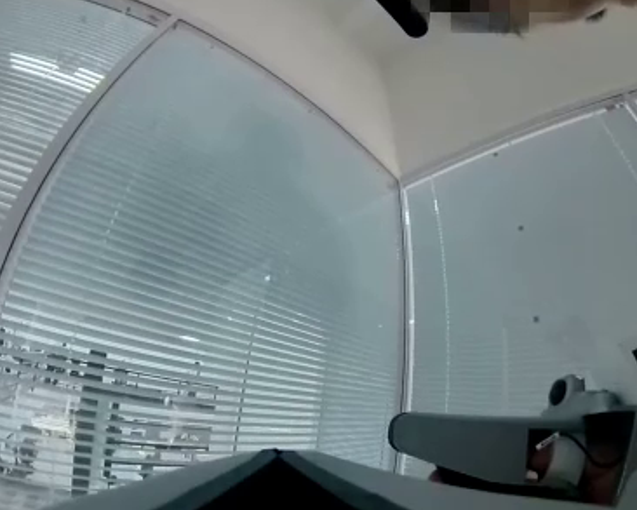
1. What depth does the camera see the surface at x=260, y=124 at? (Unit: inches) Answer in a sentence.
The range from the camera to the surface at x=260, y=124 is 31.8 inches.
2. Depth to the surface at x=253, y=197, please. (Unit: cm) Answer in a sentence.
Along the camera's viewing axis, the surface at x=253, y=197 is 69.5 centimeters out.
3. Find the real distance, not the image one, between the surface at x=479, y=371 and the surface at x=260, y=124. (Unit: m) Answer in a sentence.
The surface at x=260, y=124 lies at a distance from the surface at x=479, y=371 of about 1.090 meters.
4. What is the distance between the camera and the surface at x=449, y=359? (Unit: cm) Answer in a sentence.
Along the camera's viewing axis, the surface at x=449, y=359 is 89.6 centimeters out.
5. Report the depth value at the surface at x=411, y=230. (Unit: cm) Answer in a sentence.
The distance between the lens and the surface at x=411, y=230 is 128.4 centimeters.
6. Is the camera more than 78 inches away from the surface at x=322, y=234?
no
